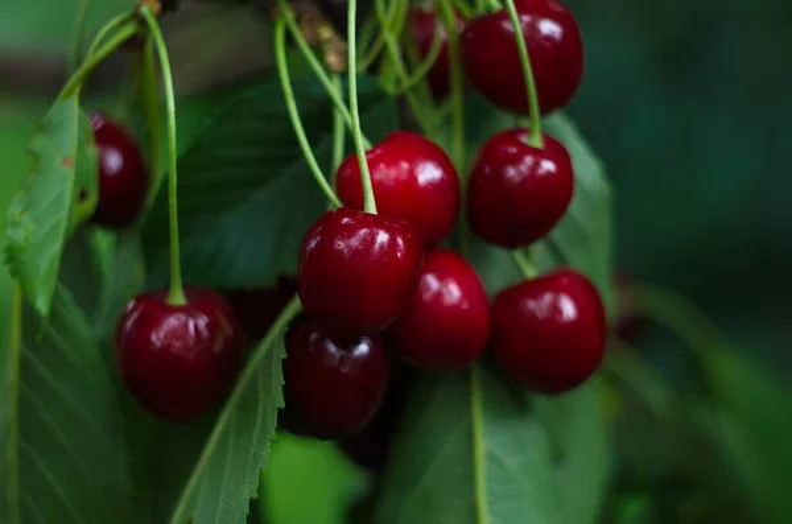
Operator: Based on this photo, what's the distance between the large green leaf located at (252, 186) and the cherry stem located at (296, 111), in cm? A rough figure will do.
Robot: 2 centimeters.
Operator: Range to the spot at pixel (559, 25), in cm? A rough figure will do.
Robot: 27 centimeters.
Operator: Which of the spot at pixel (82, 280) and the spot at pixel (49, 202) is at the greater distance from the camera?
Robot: The spot at pixel (82, 280).
